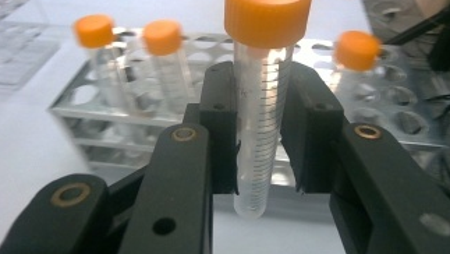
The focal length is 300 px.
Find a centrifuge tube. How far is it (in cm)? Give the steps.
Location: (162, 31)
Edge pixels: (156, 69), (187, 63)
Size in the image = sqrt((187 - 156)^2 + (69 - 63)^2) = 32 px
Actual size: about 1.8 cm
Depth = focal length * actual size / size in the image = 300 * 1.8 / 32 = 16.9 cm
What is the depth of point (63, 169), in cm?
24.9
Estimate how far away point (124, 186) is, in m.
0.07
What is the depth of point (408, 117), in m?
0.18
